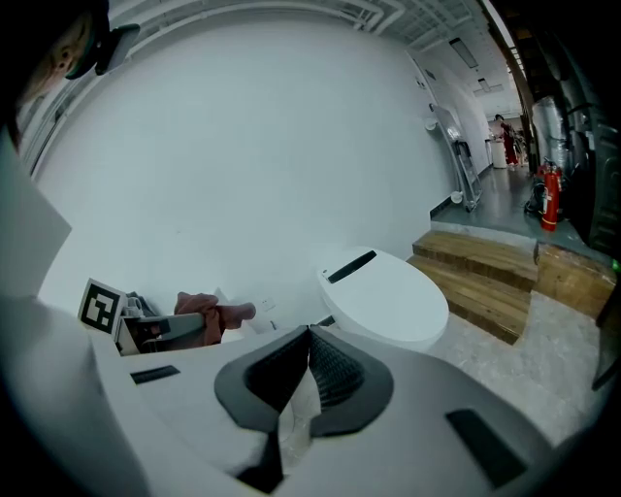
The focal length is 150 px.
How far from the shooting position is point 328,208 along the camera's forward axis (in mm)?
838

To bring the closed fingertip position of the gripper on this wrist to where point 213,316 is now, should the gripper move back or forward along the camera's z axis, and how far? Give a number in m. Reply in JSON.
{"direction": "forward", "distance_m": 0.096}

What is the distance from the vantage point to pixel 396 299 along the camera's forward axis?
48.9cm

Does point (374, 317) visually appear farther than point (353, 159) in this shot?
No

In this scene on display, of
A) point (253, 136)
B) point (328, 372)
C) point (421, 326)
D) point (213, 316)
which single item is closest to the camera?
point (328, 372)

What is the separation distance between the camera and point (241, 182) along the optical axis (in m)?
0.66

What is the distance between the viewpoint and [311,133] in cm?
71.0

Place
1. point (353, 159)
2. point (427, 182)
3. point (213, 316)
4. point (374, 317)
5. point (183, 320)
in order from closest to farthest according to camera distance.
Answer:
point (183, 320)
point (213, 316)
point (374, 317)
point (353, 159)
point (427, 182)

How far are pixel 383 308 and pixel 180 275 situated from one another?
98.5cm

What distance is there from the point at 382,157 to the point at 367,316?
41.43 inches

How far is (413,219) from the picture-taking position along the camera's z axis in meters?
1.11

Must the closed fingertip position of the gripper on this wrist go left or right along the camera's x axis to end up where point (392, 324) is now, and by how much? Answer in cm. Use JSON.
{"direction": "right", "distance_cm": 27.4}

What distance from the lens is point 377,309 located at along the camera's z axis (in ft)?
1.60

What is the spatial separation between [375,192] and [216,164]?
38.17 inches

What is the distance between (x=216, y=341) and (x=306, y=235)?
69.2 cm

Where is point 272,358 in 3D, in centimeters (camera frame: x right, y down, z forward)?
(-2.1, 5.8, 6.7)

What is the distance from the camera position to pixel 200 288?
2.250ft

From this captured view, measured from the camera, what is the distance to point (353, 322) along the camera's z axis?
49.9cm

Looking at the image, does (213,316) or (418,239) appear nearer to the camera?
(213,316)

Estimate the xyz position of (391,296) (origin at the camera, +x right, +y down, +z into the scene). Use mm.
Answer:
(307, 172, 507)

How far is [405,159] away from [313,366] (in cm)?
143.2

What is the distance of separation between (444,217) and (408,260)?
0.60 meters

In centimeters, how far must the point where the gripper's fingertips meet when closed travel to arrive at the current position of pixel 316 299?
87.6

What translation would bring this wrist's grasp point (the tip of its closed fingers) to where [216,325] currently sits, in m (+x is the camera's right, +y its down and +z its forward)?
(-0.144, 0.066, 0.090)

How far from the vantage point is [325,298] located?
706 mm

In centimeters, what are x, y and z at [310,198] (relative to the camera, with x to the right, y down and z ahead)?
(-0.1, -29.8, 79.2)

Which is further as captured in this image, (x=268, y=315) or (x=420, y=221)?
(x=420, y=221)
